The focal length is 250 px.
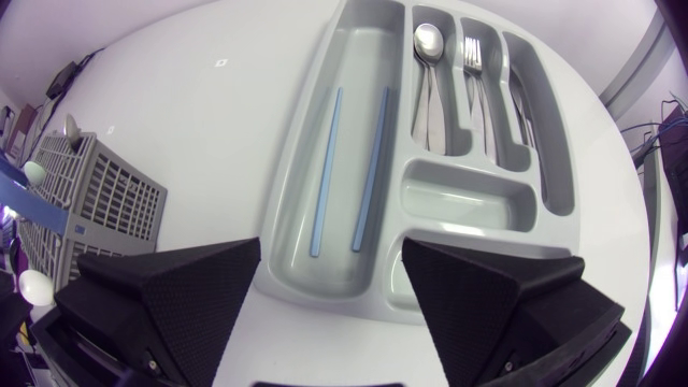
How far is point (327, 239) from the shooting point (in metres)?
0.198

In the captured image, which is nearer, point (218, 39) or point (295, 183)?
point (295, 183)

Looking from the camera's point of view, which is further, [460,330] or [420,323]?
[420,323]

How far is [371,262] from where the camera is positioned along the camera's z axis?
0.544 feet

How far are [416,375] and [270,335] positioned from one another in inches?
5.06

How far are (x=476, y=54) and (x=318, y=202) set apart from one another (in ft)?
0.950

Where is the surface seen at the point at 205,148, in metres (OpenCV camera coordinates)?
(-0.142, -0.036, 0.244)

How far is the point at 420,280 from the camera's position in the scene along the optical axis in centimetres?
8.5

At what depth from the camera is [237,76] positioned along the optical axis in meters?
0.285

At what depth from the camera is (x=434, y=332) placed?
72mm

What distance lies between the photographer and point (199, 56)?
0.318m

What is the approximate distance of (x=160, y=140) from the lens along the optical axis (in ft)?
0.840

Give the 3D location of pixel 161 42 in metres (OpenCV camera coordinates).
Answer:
(-0.374, -0.301, 0.367)

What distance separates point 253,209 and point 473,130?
206mm

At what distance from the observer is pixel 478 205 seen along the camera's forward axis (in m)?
0.189

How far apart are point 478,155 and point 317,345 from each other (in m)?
0.200

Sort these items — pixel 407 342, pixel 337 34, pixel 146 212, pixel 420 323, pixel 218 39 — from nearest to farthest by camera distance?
pixel 420 323, pixel 407 342, pixel 146 212, pixel 337 34, pixel 218 39

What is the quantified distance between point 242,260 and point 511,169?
240mm

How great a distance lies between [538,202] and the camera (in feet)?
0.501

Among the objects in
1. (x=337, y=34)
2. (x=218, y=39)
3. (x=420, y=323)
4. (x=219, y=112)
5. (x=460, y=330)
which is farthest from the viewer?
(x=218, y=39)

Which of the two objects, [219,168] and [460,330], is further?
[219,168]

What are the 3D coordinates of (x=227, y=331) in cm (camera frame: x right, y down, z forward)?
(-3.8, 5.3, 6.8)

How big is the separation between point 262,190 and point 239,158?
0.047m
